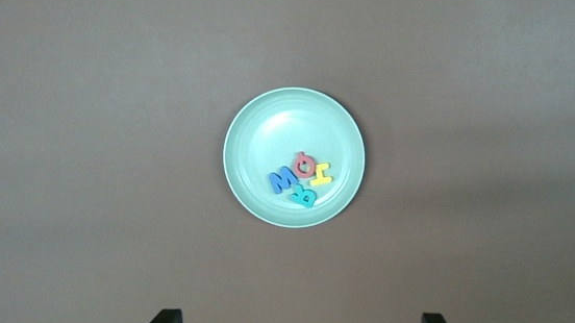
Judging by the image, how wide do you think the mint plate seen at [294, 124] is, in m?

About 0.199 m.

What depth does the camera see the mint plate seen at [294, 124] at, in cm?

Looks like 57.7 cm.

